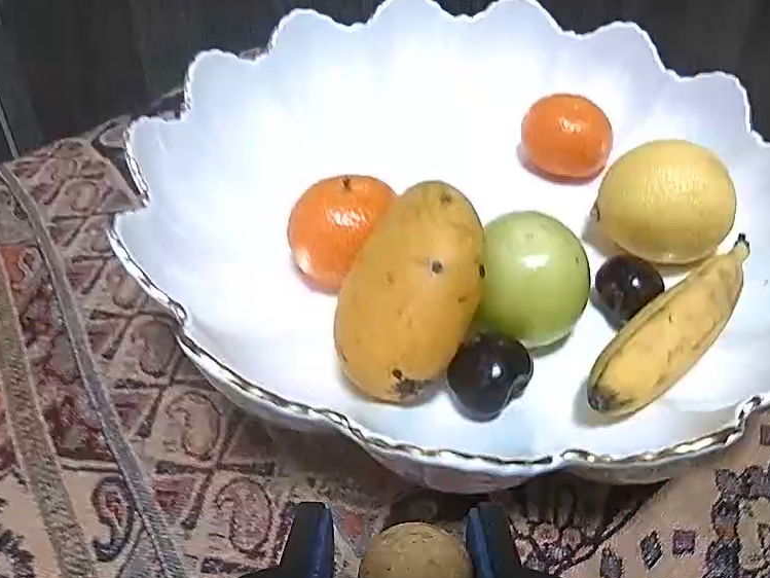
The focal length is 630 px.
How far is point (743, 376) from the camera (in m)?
0.193
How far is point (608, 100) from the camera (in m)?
0.301
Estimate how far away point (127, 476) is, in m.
0.202
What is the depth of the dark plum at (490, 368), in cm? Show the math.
Real size ≈ 2.9 cm
Endpoints: (456, 400), (520, 342)
Size in the image = √((520 − 456)² + (400 − 342)²) = 86 px
Depth = focal length × real size / size in the image = 630 × 2.9 / 86 = 21.2 cm
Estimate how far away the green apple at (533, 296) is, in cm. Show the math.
Real size ≈ 4.7 cm
Endpoints: (530, 348), (540, 212)
Size in the image = √((540 − 530)² + (348 − 212)²) = 136 px
Depth = focal length × real size / size in the image = 630 × 4.7 / 136 = 21.8 cm
